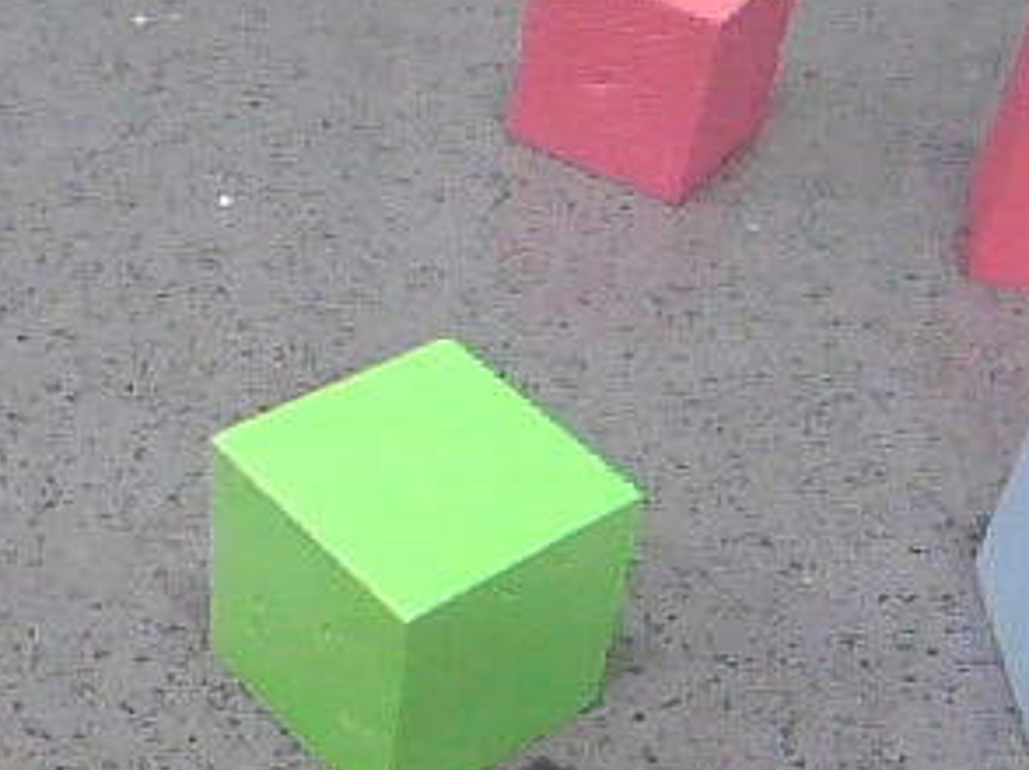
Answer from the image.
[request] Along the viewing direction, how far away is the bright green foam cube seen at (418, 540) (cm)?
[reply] 31.4 centimeters
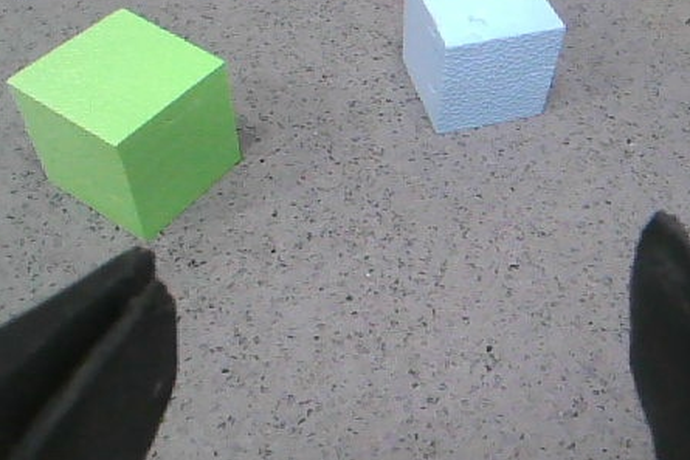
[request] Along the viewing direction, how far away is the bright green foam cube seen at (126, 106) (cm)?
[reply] 29.7 centimeters
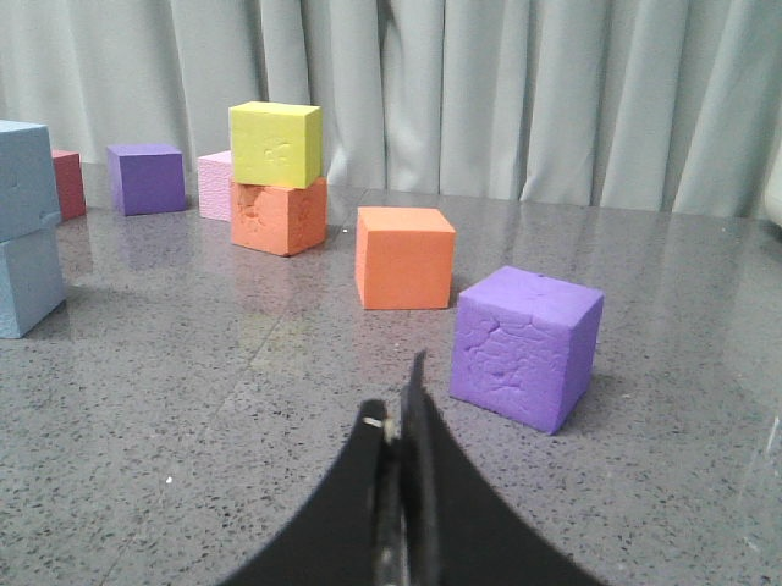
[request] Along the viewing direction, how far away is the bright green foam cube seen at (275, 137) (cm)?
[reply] 48.3 centimeters
